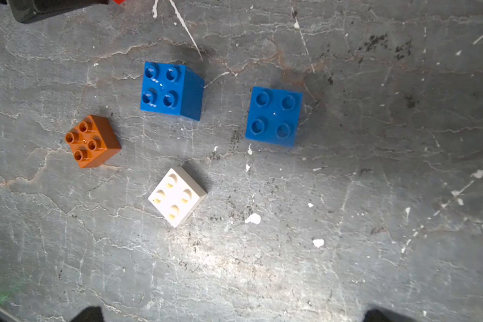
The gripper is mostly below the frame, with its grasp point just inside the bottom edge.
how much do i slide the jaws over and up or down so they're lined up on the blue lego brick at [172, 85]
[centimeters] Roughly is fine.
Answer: 5 left and 6 up
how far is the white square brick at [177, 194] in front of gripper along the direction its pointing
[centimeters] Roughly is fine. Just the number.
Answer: 11
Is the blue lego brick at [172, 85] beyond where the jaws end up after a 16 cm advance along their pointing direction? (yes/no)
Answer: No
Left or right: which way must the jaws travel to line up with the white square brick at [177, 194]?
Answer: left
